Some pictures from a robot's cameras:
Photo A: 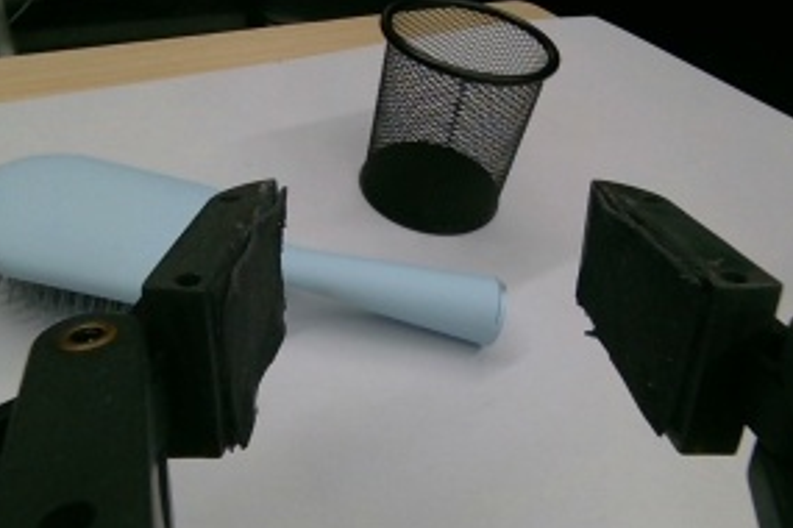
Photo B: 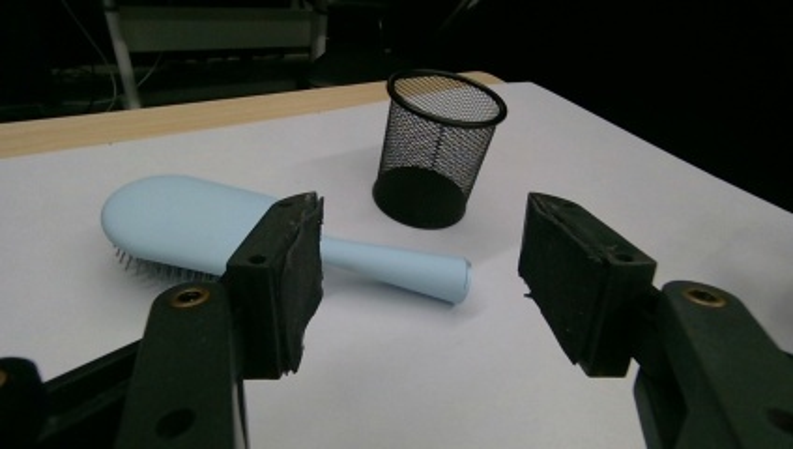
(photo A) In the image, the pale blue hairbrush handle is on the left.
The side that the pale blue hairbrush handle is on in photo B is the left.
